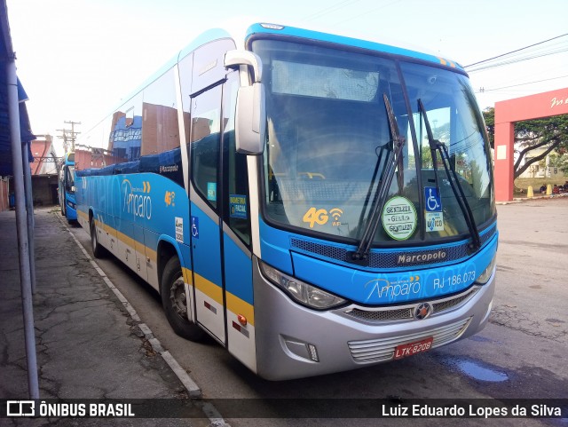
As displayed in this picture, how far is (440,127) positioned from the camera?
3629 millimetres

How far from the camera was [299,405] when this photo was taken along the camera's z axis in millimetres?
3539

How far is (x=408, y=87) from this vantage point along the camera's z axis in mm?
3527

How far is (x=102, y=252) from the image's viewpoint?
1021 cm

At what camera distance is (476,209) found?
3.68m

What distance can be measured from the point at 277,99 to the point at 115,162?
210 inches

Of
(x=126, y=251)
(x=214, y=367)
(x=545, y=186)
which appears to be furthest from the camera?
(x=545, y=186)

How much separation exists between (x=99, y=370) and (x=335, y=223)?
9.23 feet

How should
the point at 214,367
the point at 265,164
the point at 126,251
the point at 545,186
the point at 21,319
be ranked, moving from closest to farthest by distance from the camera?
the point at 265,164 → the point at 214,367 → the point at 21,319 → the point at 126,251 → the point at 545,186

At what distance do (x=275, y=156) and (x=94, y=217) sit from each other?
8062mm

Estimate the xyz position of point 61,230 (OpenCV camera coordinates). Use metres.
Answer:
(-9.08, 0.69, 17.69)

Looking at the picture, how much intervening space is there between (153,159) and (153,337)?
2150mm

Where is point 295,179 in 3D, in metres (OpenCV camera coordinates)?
(0.08, -0.24, 3.08)

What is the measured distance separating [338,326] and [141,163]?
408 cm

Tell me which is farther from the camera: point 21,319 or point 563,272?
point 563,272

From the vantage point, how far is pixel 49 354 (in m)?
4.56

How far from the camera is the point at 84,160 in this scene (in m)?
11.0

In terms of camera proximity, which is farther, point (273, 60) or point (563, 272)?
point (563, 272)

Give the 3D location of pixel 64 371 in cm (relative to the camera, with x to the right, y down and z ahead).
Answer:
(-211, 152, 416)

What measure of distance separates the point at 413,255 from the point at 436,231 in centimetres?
32

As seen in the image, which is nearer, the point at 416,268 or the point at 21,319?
the point at 416,268

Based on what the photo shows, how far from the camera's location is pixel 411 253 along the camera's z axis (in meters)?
3.20

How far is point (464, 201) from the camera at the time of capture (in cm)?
350
